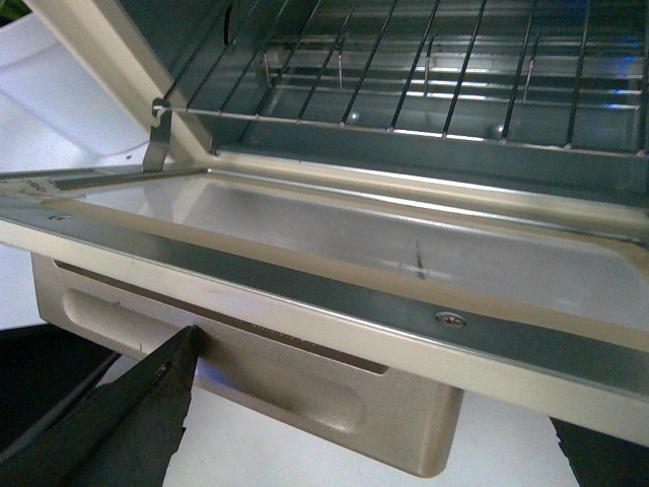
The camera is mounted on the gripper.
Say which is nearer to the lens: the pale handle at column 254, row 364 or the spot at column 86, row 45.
Should be the pale handle at column 254, row 364.
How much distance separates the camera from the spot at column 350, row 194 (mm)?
Maybe 221 millimeters.
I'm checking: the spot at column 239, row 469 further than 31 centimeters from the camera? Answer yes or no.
No.
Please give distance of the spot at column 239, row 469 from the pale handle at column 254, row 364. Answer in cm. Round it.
I get 15 centimeters.
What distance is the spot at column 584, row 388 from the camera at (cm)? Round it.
Close to 6 centimeters.
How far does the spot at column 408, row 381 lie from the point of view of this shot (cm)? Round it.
I'd say 8 centimeters.
